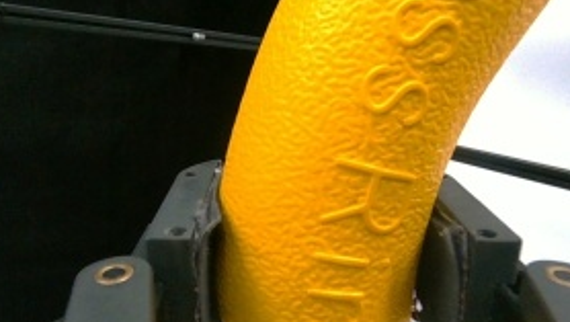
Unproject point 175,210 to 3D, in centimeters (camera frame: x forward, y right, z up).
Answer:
(8.1, -2.0, -0.9)

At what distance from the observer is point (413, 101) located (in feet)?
0.223

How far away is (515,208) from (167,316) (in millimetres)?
1737

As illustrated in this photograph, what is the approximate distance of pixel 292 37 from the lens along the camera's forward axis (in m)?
0.072

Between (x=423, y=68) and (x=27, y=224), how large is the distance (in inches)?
47.46

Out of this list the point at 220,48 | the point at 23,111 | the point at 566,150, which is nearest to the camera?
the point at 23,111

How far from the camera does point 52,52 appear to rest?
3.283 feet

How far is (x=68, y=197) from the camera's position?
1.115 meters

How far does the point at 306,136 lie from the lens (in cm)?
7.1

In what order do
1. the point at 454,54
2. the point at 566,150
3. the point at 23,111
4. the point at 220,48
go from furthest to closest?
the point at 566,150 > the point at 220,48 > the point at 23,111 > the point at 454,54

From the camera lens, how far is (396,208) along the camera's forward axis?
7.2cm

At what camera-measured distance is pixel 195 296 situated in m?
0.073

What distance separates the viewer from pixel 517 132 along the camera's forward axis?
1.563m

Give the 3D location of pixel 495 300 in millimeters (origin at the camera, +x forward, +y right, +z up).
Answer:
(74, 35, -23)

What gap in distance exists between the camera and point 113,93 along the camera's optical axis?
1.115 meters

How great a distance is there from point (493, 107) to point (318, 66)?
1.732m

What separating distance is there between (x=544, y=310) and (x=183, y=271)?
54mm

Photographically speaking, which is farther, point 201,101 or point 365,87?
point 201,101

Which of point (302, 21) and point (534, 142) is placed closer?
point (302, 21)

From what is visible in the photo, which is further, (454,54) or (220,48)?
(220,48)

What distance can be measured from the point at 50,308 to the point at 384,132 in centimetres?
132.3

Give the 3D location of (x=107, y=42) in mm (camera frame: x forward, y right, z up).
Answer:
(1068, -427, 286)
